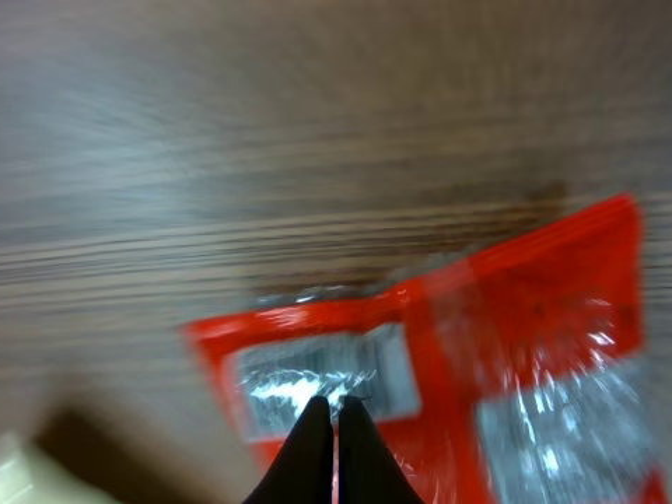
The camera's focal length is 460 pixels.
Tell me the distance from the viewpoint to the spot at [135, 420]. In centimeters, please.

It's 15.7 cm away.

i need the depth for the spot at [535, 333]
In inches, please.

The spot at [535, 333] sits about 4.9 in away.

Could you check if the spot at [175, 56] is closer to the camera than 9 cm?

no

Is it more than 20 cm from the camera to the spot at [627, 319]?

no

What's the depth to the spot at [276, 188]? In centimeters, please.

Its depth is about 13.3 cm.

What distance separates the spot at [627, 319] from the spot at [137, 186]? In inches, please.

Around 5.8 in, point to point.

